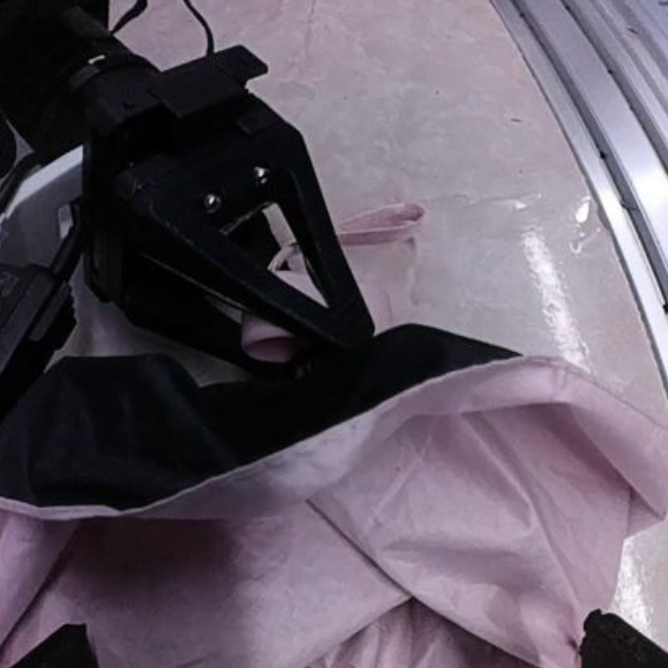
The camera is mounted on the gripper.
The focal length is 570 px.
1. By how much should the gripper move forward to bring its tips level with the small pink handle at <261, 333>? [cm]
The remaining forward travel before the fingers are even with the small pink handle at <261, 333> is 10.5 centimeters.
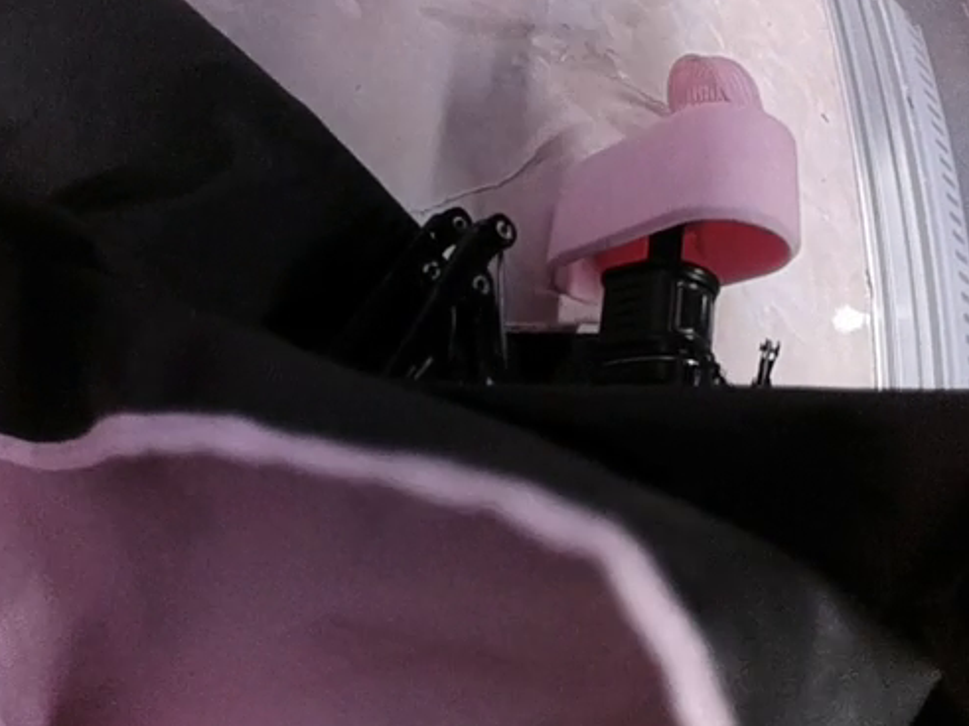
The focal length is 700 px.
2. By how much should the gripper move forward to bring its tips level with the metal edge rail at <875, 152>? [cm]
The remaining forward travel before the fingers are even with the metal edge rail at <875, 152> is 20.9 centimeters.
